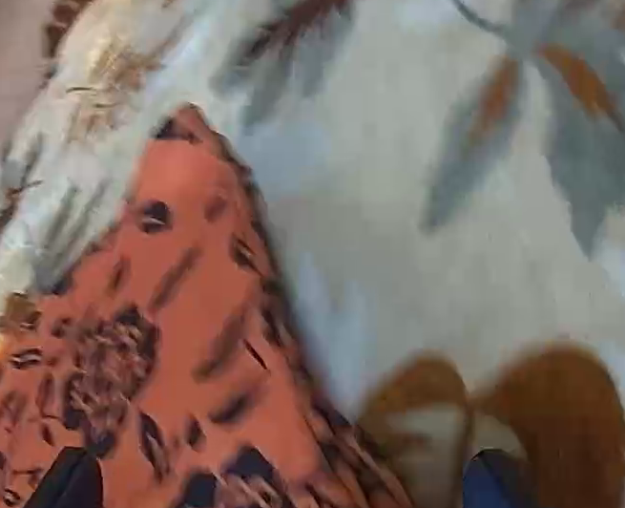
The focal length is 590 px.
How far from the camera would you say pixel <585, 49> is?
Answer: 201 mm.
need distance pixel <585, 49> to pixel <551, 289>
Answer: 100 mm.
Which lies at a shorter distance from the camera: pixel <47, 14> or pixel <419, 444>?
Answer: Pixel <419, 444>.
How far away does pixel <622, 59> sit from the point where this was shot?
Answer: 188 mm.
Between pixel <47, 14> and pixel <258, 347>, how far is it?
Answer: 556 mm.
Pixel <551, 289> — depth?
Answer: 173 mm.
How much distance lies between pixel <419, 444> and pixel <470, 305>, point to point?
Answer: 48 mm.
